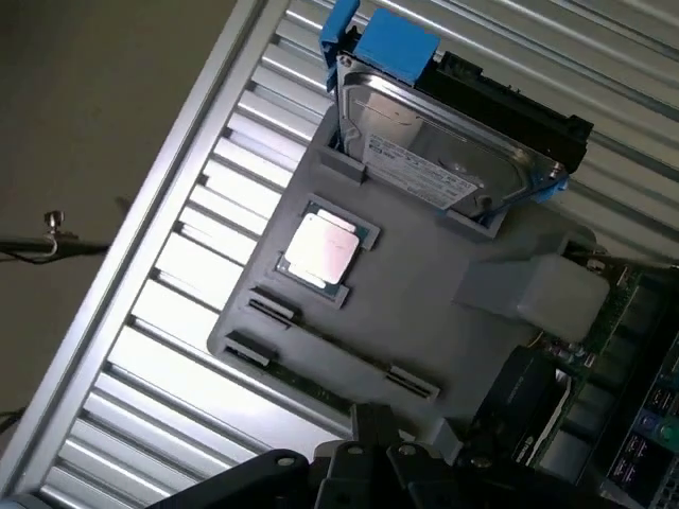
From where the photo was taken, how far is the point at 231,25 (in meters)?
0.316

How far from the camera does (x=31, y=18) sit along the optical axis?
4.094ft

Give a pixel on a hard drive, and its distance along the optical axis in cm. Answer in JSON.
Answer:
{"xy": [436, 159], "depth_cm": 19.8}

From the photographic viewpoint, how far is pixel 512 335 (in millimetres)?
298

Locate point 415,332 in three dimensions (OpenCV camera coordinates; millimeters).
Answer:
(55, 52, 300)

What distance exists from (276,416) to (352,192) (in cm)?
17.5

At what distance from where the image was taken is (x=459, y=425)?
294mm

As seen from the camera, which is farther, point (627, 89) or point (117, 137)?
point (117, 137)

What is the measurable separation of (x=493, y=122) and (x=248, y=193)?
0.668 ft

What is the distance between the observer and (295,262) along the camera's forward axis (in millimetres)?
289

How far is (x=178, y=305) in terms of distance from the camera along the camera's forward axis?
313mm

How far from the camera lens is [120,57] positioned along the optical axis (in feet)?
4.012

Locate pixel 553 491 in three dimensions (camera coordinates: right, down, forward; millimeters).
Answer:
(47, 51, 91)

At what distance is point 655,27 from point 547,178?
25.2 cm

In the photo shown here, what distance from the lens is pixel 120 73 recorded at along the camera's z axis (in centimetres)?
122.0

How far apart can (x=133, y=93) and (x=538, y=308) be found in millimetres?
1348

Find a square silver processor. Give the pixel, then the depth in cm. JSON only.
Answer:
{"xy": [321, 248], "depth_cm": 29.0}

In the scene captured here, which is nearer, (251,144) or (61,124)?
(251,144)

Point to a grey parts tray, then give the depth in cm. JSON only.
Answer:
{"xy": [424, 319], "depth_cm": 30.0}
